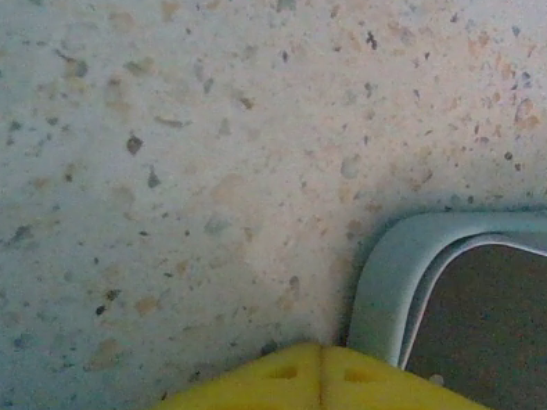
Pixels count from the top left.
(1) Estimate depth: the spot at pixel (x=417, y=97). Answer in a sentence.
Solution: From the viewpoint of this photo, the spot at pixel (x=417, y=97) is 9.3 cm away.
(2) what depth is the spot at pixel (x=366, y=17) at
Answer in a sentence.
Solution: The spot at pixel (x=366, y=17) is at a depth of 8.2 cm.
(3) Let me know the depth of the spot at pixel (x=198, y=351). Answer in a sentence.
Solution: The camera sees the spot at pixel (x=198, y=351) at a depth of 8.2 cm.
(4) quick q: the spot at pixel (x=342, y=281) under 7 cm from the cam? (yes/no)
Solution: no
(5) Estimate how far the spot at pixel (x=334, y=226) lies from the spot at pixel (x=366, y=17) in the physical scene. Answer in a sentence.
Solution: Between the spot at pixel (x=366, y=17) and the spot at pixel (x=334, y=226), the distance is 3.4 cm.
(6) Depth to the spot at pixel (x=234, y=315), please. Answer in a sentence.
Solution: In camera coordinates, the spot at pixel (x=234, y=315) has a depth of 8.3 cm.
